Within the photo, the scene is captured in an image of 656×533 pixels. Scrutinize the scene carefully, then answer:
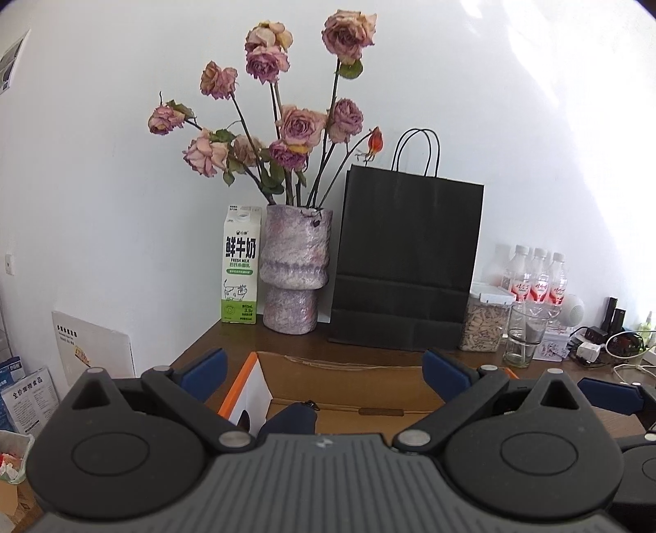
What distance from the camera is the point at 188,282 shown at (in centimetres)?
69.2

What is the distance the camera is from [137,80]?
0.591 m

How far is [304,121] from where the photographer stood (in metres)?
0.402

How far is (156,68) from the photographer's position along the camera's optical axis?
0.583m

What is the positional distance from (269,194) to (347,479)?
524 mm

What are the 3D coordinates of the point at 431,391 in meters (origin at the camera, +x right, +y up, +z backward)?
(0.134, -0.149, -0.352)

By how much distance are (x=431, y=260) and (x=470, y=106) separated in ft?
1.235

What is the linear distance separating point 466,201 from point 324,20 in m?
0.531

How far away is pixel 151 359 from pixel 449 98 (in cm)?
101.9

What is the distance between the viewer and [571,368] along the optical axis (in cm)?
47.2

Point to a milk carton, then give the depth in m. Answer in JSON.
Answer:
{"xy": [239, 271], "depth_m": 0.575}

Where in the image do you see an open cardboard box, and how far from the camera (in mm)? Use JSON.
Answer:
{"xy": [368, 389], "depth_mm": 352}

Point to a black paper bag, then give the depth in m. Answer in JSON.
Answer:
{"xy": [405, 267], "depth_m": 0.535}

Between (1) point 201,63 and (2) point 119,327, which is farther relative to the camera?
(2) point 119,327

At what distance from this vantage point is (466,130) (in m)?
0.569

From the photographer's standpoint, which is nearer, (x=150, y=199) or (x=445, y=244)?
(x=445, y=244)

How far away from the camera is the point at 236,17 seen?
1.786 ft

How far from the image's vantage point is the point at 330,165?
0.590 meters

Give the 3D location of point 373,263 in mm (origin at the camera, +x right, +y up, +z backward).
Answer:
(85, 19, -539)
